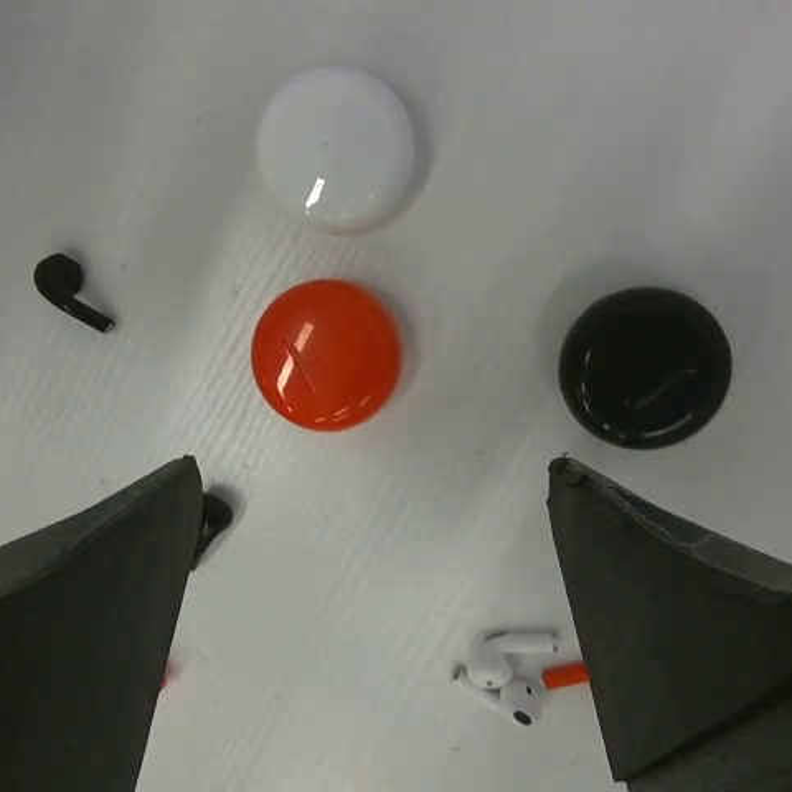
If something struck the glossy black round puck on its left as seen in the photo, would the glossy black round puck move toward the edge or the middle of the frame?
Answer: The edge
A card covers exactly one half of the image, right or left. Which half must it be if the glossy black round puck is showing?
Answer: Left
